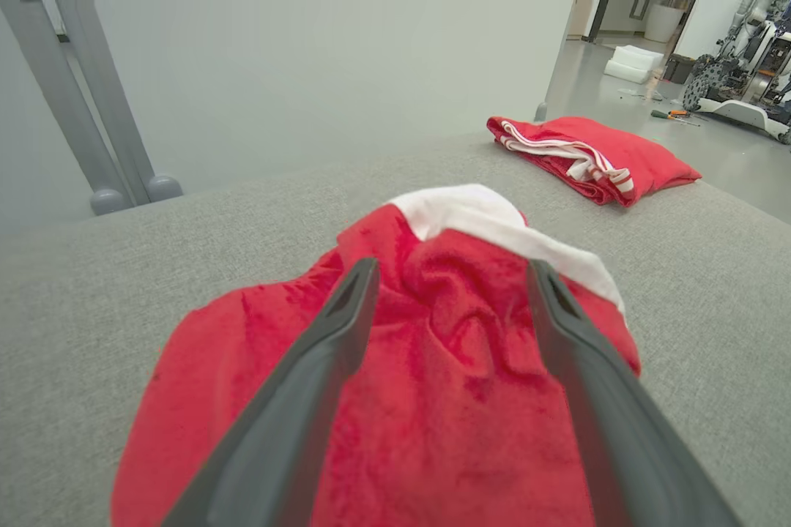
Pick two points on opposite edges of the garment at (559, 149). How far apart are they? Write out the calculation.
Actual size ≈ 20.5 cm
Edges: (487, 124), (667, 187)
Apparent size = √((667 − 487)² + (187 − 124)²) = 191 px
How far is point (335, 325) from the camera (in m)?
0.08
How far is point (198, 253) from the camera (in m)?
0.22
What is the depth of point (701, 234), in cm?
32.5
